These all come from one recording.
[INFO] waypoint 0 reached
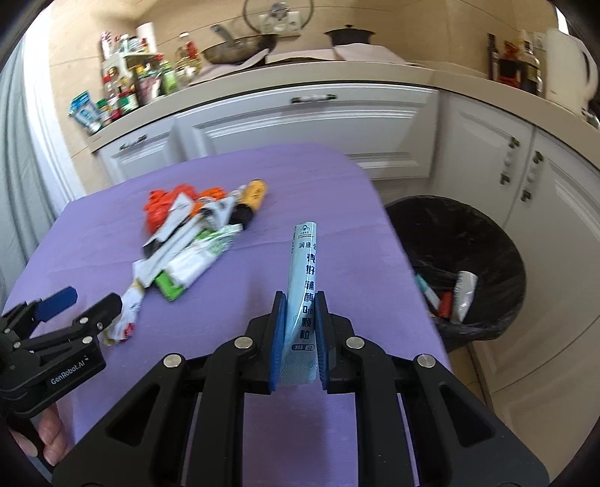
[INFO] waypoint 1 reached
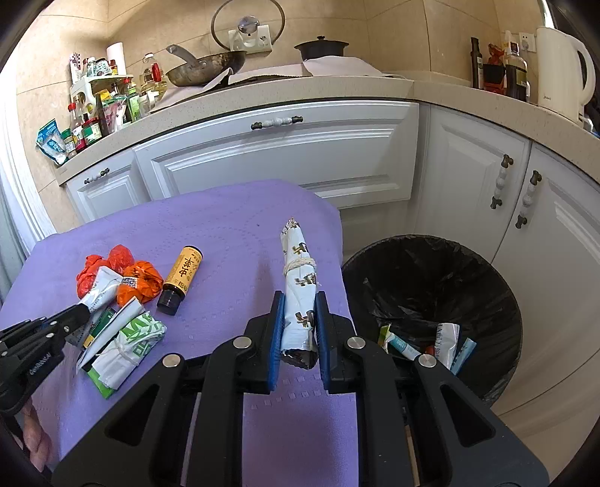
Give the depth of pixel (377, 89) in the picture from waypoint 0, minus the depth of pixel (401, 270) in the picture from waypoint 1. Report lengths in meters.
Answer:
0.146 m
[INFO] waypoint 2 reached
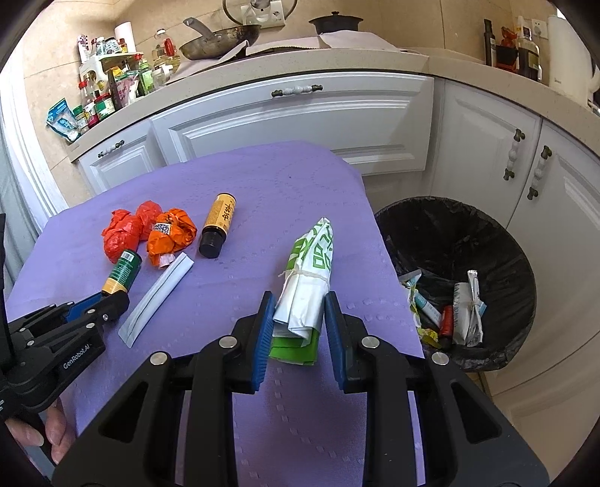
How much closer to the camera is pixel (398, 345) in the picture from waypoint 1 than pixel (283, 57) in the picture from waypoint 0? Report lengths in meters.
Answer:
0.233 m
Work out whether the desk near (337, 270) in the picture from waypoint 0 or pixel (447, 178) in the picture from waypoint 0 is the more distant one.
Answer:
Pixel (447, 178) in the picture from waypoint 0
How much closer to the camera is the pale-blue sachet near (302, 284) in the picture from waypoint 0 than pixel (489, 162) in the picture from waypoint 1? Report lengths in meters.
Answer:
0.227 m
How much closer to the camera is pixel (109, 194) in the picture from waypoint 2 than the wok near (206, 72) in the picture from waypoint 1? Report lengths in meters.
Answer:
0.198 m
